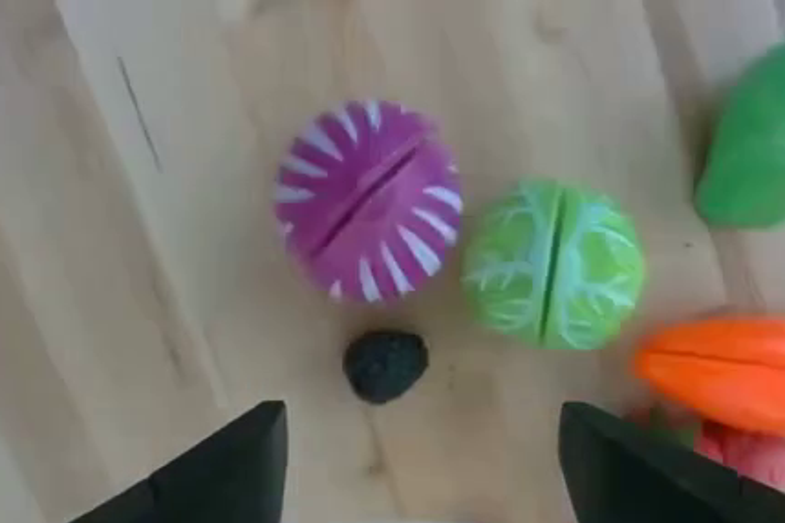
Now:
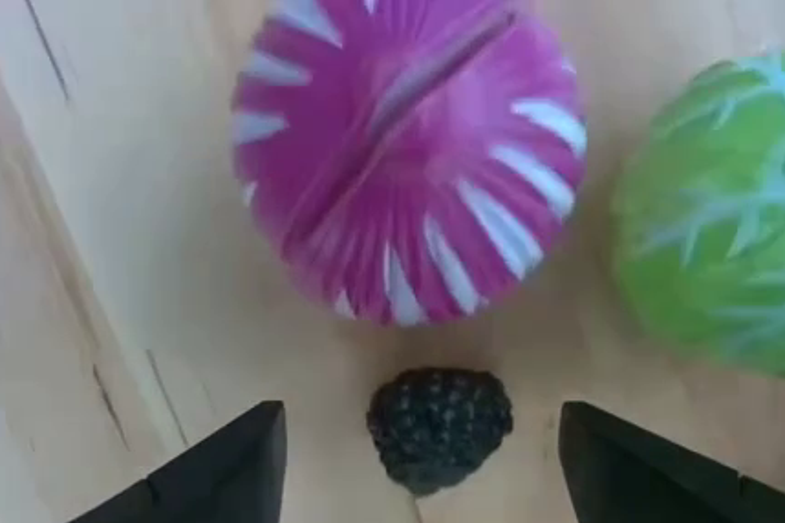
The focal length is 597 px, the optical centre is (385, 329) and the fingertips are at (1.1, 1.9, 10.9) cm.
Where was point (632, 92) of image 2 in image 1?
[490, 175]
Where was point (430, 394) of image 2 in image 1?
[383, 341]
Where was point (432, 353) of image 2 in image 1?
[384, 318]
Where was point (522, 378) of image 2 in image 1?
[434, 336]
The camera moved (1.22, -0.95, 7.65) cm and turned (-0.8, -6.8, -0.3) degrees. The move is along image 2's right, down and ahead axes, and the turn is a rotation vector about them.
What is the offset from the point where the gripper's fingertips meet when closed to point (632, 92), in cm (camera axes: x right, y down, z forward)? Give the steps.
Match in image 1: (490, 175)
Lens distortion: small
With the camera's turn undone = (490, 175) rotated by (0.8, 6.8, 0.3) degrees = (566, 162)
Shift in y = 162 - 92 = 70 px
Pixels from centre = 162 - 329 = -167 px
Depth = (focal length × move down - pixels from centre × move ahead) / shift = (597 × (-0.95) - (-167) × 7.65) / 70 = (-567.15 - (-1277.55)) / 70 = 710.4 / 70 = 10.1 cm
Right of the camera = (x - centre x) × depth / focal length = (632 - 385) × 10.1 / 597 = 4.2 cm
Down from the camera = (y - centre y) × depth / focal length = (92 - 329) × 10.1 / 597 = -4.0 cm
From the fingertips = (right, down, depth) - fingertips = (4.2, -4.0, 10.1) - (1.1, 1.9, 10.9) = (3.1, -5.9, -0.8) cm
Would closing now pinch that exact spot? no
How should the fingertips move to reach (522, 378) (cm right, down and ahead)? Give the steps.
Match in image 1: (434, 336)
Lens distortion: small
With the camera's turn undone = (434, 336) rotated by (0.8, 6.8, 0.3) degrees = (506, 328)
Shift in y = 328 - 378 = -50 px
Pixels from centre = 328 - 329 = -1 px
Depth = (focal length × move down - pixels from centre × move ahead) / shift = (597 × (-0.95) - (-1) × 7.65) / (-50) = (-567.15 - (-7.65)) / (-50) = -559.5 / (-50) = 11.2 cm
Right of the camera = (x - centre x) × depth / focal length = (522 - 385) × 11.2 / 597 = 2.6 cm
Down from the camera = (y - centre y) × depth / focal length = (378 - 329) × 11.2 / 597 = 0.9 cm
From the fingertips = (right, down, depth) - fingertips = (2.6, 0.9, 11.2) - (1.1, 1.9, 10.9) = (1.5, -1.0, 0.3) cm
Would closing now pinch that exact spot? maybe
